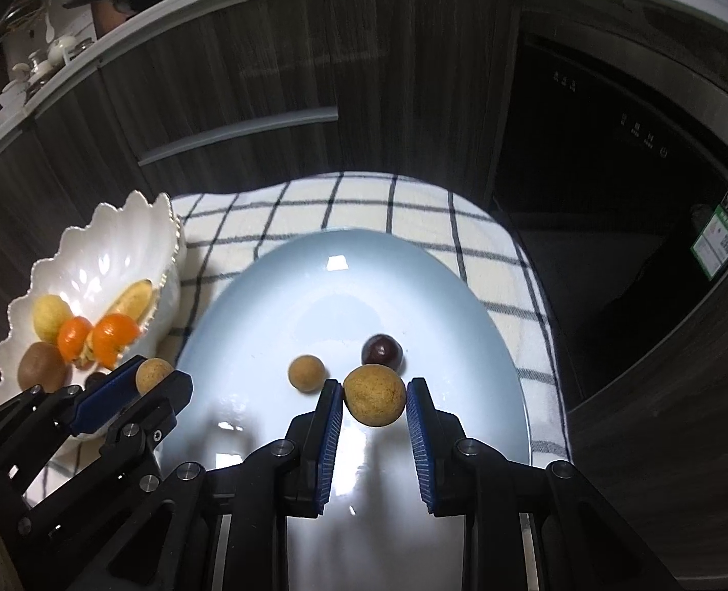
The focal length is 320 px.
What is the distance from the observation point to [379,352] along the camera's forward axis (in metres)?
0.19

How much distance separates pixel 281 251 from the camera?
0.25 meters

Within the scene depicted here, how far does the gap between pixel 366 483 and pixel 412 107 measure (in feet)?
2.46

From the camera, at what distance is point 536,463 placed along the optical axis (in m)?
0.16

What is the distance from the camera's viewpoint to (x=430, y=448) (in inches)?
3.03

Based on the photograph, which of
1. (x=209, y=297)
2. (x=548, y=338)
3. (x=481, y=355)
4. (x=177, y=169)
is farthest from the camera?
(x=177, y=169)

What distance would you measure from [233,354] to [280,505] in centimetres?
17.7

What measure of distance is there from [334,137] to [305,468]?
0.78 meters

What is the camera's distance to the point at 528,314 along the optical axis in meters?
0.23

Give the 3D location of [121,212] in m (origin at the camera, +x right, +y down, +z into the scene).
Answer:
(-0.283, -0.099, 0.279)

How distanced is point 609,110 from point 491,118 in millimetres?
420

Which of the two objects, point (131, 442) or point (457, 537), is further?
point (457, 537)

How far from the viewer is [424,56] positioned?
0.54 metres

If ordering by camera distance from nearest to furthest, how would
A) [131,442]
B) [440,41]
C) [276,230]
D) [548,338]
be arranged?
[131,442]
[548,338]
[276,230]
[440,41]

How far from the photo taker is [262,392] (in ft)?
0.66

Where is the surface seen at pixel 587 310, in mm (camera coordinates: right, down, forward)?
(515, 32, 595)

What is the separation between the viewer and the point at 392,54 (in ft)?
1.78

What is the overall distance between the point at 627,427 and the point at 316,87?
878 mm

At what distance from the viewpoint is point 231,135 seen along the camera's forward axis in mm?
677

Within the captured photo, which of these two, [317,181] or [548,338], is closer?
[548,338]

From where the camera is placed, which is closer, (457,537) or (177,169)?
(457,537)

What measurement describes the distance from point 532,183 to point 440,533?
27.52 inches

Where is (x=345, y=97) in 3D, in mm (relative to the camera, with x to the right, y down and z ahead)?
(-46, -460, 627)
